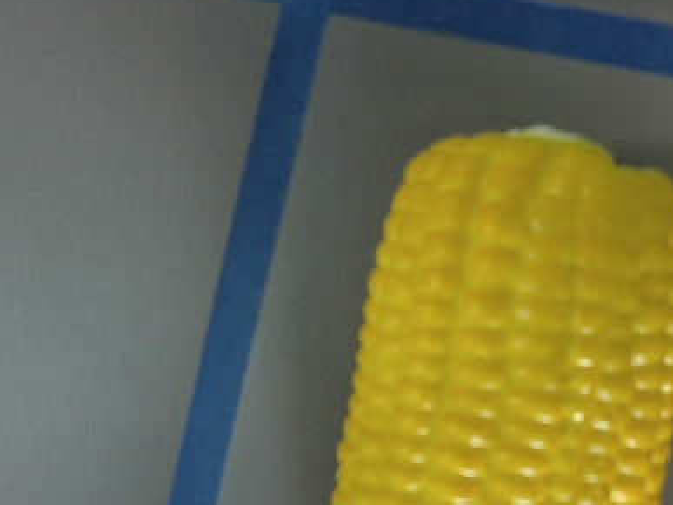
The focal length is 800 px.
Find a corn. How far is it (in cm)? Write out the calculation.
Pixel: (505, 450)
Opposite edges: (347, 414), (664, 471)
Apparent size = sqrt((664 - 347)^2 + (471 - 414)^2) = 322 px
Physical size ≈ 5.1 cm
Depth = focal length * physical size / apparent size = 800 * 5.1 / 322 = 12.7 cm
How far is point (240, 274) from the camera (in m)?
0.163
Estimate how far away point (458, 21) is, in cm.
15.9
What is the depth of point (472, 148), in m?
0.126
